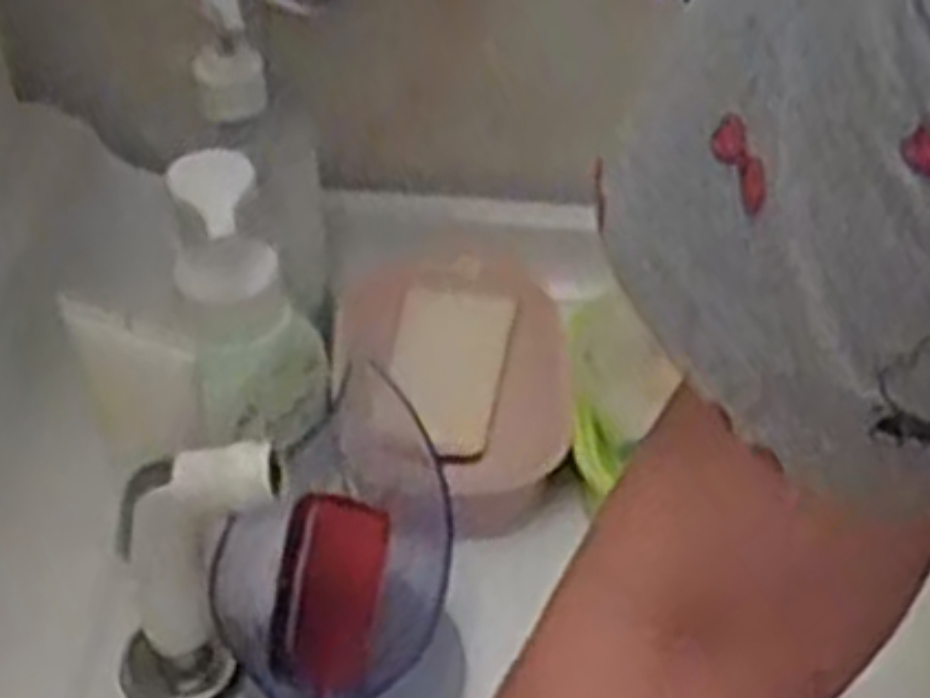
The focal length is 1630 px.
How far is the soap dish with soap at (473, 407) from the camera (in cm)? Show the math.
Endpoints: (464, 252), (464, 538)
Actual size ~ 13.3 cm
Size in the image = 538 - 252 = 286 px
Distance from the camera = focal length * actual size / size in the image = 1630 * 13.3 / 286 = 75.8 cm
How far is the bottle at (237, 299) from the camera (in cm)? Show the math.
Endpoints: (233, 149), (277, 448)
Actual size ~ 12.5 cm
Size in the image = sqrt((277 - 233)**2 + (448 - 149)**2) = 302 px
Distance from the camera = focal length * actual size / size in the image = 1630 * 12.5 / 302 = 67.5 cm
